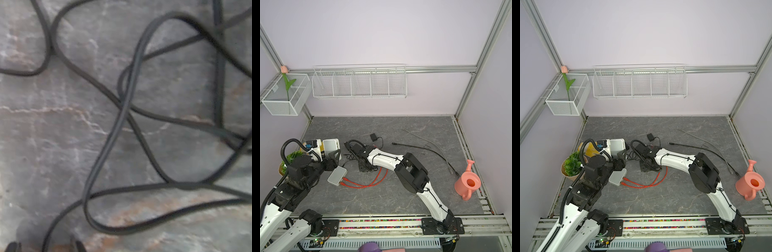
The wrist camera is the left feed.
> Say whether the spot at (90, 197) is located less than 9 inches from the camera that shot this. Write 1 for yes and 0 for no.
1
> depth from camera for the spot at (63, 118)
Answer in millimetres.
Approx. 86 millimetres
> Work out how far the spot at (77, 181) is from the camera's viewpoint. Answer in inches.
Approx. 3.6 inches
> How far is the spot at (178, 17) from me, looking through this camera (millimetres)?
Approx. 85 millimetres
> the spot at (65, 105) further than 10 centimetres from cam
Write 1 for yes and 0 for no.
0
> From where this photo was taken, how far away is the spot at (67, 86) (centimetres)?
Approx. 8.4 centimetres
